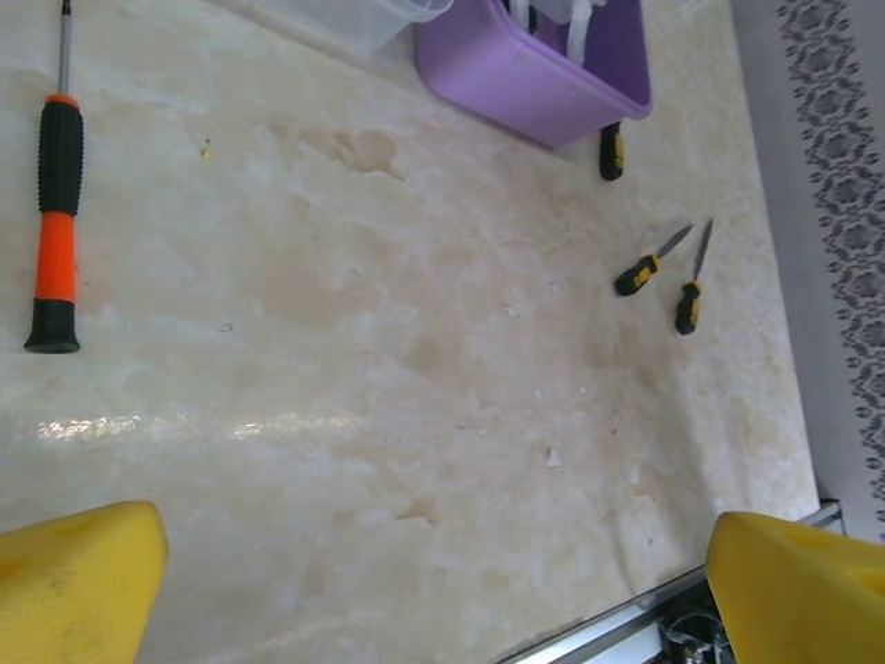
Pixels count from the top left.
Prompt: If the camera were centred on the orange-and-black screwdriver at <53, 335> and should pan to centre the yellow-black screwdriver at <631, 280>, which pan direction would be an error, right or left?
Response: Left

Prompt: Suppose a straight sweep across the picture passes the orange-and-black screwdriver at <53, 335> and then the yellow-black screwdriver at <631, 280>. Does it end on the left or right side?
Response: Right

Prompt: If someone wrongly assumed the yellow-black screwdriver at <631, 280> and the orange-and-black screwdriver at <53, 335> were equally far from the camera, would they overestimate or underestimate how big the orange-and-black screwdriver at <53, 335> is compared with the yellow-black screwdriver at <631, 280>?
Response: Overestimate

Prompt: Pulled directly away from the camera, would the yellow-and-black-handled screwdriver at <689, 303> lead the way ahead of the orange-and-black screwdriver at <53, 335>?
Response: Yes

